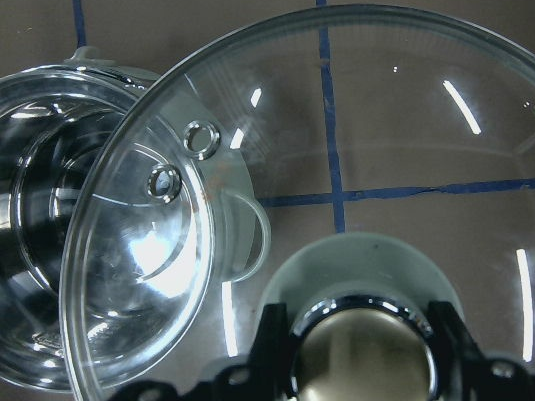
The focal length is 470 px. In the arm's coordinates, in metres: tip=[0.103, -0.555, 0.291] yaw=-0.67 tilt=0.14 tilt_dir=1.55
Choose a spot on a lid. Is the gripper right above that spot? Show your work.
Lid: pixel (401, 130)
Where the gripper would land: (356, 328)
Error right in the image ≈ 0.040 m
Error up in the image ≈ 0.085 m
Image right, in the arm's axes = (cos(yaw), sin(yaw)) = (cos(-0.67), sin(-0.67)) = (0.784, -0.621)
Image up, in the arm's axes = (-sin(yaw), cos(yaw)) = (0.621, 0.784)
Move = error right · image right + error up · image up = 0.040 · (0.784, -0.621) + 0.085 · (0.621, 0.784) = (0.084, 0.042) m
New position = tip + move = (0.103, -0.555) + (0.084, 0.042) = (0.187, -0.513) m
Length of the move = √(0.084² + 0.042²) = 0.094 m
Lined up (within 0.02 m)? 0.094 ≥ 0.02, so no
